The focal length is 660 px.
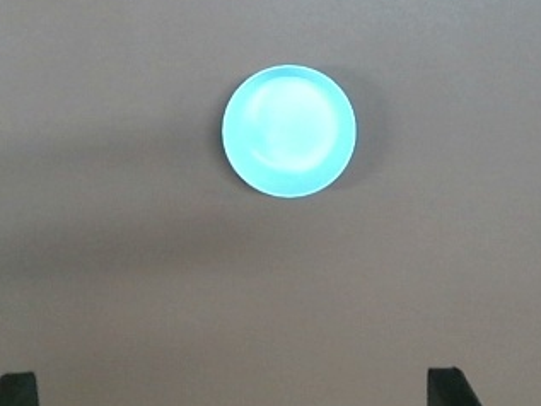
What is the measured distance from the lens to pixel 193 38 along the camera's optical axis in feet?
2.008

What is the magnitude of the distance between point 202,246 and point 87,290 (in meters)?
0.128

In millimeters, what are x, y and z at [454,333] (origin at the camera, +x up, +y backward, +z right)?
(-131, -679, 186)

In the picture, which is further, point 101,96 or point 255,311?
point 255,311

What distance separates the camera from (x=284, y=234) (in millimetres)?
660

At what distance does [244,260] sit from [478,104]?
27.3cm

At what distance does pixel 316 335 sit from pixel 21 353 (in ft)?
1.013

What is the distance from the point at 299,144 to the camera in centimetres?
62.9

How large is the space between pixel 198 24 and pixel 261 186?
6.42 inches

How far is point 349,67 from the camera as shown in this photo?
0.613m

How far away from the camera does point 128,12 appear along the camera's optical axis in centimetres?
60.8

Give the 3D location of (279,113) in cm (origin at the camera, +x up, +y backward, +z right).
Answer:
(8.5, -62.2, 0.8)

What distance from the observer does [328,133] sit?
620mm

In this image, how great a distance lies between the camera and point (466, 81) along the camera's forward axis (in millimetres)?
611

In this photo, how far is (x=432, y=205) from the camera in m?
0.645

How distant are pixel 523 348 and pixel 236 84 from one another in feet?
1.288

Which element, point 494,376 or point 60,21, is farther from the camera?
point 494,376

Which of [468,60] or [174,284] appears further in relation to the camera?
[174,284]

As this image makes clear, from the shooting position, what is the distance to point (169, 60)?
619 mm

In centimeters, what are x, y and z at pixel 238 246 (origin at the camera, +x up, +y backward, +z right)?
(-4.2, -66.6, -3.2)

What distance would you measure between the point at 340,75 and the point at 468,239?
0.673 feet
